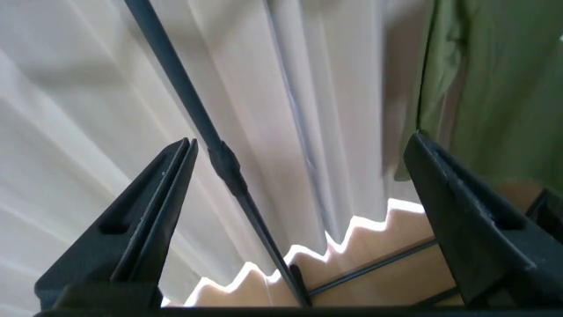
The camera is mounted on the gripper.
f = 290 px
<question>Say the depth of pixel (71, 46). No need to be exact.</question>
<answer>40 centimeters</answer>
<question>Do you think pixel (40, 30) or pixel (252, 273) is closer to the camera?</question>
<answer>pixel (40, 30)</answer>
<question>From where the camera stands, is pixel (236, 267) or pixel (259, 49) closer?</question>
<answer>pixel (259, 49)</answer>
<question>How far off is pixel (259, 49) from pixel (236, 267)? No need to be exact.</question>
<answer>82 centimeters</answer>
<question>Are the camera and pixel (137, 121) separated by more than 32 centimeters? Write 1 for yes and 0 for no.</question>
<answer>1</answer>
